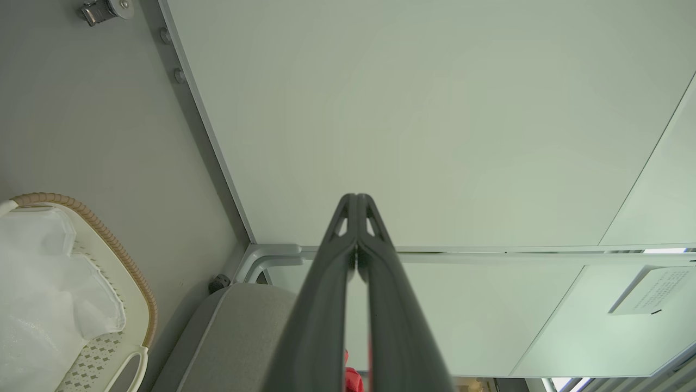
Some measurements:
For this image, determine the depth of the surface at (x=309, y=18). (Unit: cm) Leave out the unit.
53.1

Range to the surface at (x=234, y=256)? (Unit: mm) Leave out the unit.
932

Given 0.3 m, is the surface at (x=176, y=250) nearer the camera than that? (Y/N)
N

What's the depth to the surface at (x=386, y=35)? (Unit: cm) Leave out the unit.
53.9

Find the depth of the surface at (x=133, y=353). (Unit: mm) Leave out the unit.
386

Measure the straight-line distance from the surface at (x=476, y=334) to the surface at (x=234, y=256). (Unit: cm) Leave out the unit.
109.7

